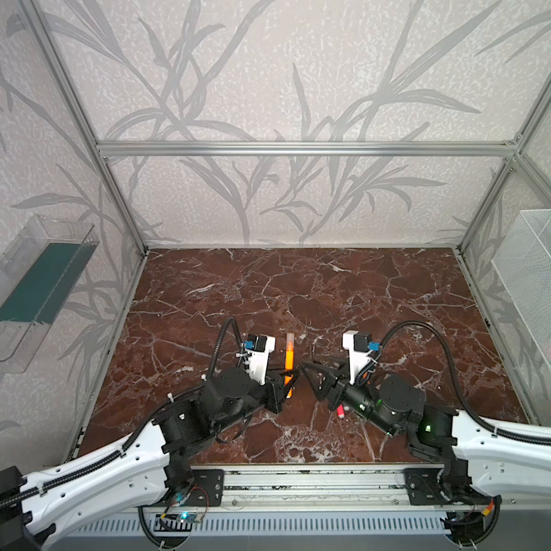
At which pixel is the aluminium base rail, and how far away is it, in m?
(377, 487), 0.766 m
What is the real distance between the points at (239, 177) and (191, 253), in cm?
34.8
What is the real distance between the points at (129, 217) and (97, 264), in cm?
20.6
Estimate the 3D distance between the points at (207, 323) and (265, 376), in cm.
44.8
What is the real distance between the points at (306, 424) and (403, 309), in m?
0.472
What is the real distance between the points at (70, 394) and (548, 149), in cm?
140.5
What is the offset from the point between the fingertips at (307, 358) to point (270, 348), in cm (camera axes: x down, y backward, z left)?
-2.8, 3.1, 7.5
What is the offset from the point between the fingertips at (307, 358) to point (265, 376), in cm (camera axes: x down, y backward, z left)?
2.1, 4.8, 8.3
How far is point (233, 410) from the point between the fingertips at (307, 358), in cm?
18.8
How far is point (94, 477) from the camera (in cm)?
46.3
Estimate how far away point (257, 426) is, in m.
0.839
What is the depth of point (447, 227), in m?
1.229
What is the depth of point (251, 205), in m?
1.147
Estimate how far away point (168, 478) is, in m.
0.632
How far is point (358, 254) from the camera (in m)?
1.222
